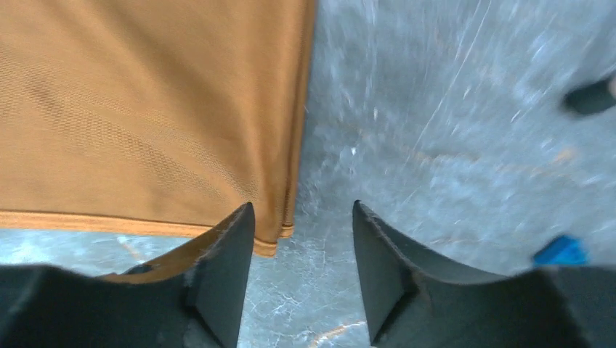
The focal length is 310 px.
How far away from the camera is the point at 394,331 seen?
0.275 feet

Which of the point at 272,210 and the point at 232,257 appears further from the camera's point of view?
the point at 272,210

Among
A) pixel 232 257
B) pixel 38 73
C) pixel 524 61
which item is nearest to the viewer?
pixel 232 257

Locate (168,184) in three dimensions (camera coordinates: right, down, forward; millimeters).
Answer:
(-73, 5, 167)

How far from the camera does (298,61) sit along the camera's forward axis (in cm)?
16.0

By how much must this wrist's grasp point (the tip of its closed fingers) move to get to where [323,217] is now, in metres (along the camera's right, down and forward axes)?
(0.012, 0.009, 0.040)

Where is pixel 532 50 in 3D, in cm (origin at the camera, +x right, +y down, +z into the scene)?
(13.3, -7.3, 18.2)

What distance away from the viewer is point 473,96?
18.4 cm

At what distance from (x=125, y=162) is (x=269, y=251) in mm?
92

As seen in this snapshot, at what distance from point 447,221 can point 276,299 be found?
4.83 inches

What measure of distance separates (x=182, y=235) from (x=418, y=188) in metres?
0.143

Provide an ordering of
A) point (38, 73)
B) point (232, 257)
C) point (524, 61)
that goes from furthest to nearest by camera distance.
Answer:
point (524, 61)
point (38, 73)
point (232, 257)

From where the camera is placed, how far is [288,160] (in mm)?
174

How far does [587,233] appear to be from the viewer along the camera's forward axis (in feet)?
0.769

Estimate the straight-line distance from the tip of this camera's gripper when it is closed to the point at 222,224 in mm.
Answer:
45

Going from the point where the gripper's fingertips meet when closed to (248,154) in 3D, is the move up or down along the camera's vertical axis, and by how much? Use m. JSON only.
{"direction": "up", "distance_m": 0.028}

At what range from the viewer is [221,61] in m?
0.154

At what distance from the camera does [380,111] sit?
176 mm

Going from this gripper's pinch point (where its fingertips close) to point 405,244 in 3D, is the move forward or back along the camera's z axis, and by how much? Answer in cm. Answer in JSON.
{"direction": "back", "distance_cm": 5.4}

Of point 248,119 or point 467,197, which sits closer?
point 248,119

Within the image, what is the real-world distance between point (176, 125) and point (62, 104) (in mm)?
51

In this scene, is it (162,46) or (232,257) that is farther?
(162,46)

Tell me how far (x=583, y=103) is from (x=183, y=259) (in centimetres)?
23.3

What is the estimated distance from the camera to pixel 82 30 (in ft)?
0.457

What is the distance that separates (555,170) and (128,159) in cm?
26.5

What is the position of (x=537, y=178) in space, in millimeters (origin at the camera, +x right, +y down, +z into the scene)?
(157, 2, 211)

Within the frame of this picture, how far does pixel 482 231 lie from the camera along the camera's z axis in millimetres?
216
